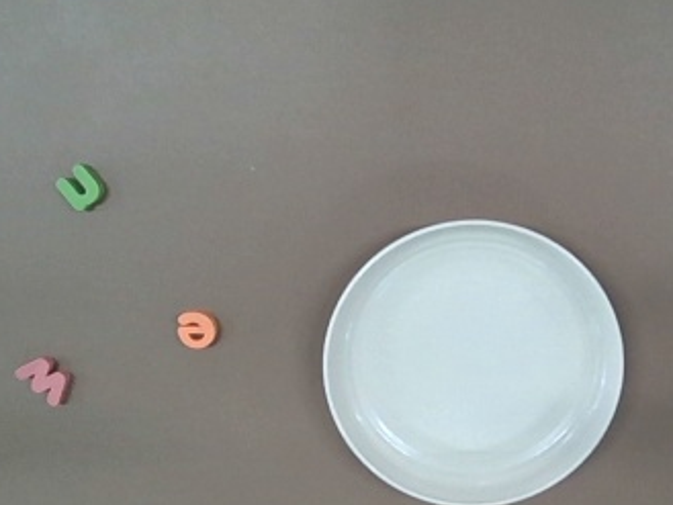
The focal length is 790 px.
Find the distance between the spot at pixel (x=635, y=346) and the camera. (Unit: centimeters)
Roughly 51.5 centimeters from the viewpoint.
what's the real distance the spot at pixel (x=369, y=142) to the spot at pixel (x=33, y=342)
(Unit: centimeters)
Somewhere around 27.2 centimeters.
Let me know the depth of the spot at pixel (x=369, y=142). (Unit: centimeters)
Looks like 52.3 centimeters.
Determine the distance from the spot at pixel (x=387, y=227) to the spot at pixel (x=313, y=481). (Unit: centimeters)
About 19.2 centimeters.
